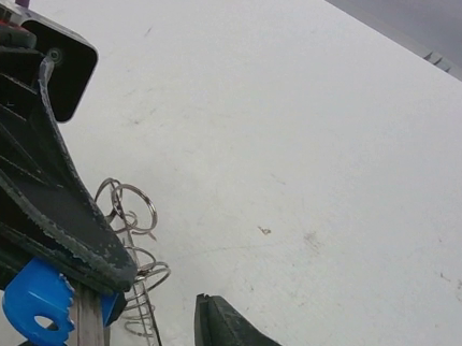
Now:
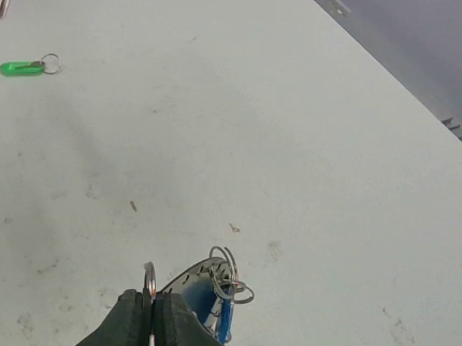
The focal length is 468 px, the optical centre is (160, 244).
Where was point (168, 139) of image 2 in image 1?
[161, 149]
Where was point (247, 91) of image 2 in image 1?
[224, 75]
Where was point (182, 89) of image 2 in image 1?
[156, 90]
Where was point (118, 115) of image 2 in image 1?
[99, 136]
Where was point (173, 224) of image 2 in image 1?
[200, 243]
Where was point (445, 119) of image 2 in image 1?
[426, 55]
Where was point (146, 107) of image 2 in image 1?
[125, 120]
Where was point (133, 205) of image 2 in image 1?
[151, 234]
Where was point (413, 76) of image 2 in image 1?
[379, 18]
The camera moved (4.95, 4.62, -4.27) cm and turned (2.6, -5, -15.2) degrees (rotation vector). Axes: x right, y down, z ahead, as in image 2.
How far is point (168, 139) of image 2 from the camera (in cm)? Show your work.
Same point in image 1: (161, 149)
Lens distortion: small
Corrected for the turn = (161, 149) rotated by (-2.6, 5, 15.2) degrees = (223, 179)
Disparity in x = 223 - 168 = 55 px
Pixels from centre = 223 - 160 = 63 px
Depth = (focal length * move right - pixels from centre * move ahead) / disparity = (468 * 4.95 - 63 * (-4.27)) / 55 = (2316.6 - (-269.01)) / 55 = 2585.61 / 55 = 47.0 cm
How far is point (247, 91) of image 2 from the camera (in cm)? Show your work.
Same point in image 1: (224, 75)
Lens distortion: small
Corrected for the turn = (224, 75) rotated by (-2.6, 5, 15.2) degrees = (304, 123)
Disparity in x = 304 - 247 = 57 px
Pixels from centre = 304 - 160 = 144 px
Depth = (focal length * move right - pixels from centre * move ahead) / disparity = (468 * 4.95 - 144 * (-4.27)) / 57 = (2316.6 - (-614.88)) / 57 = 2931.48 / 57 = 51.4 cm
